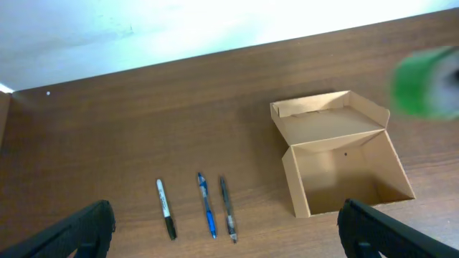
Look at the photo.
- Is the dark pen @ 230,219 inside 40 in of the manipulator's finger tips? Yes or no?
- yes
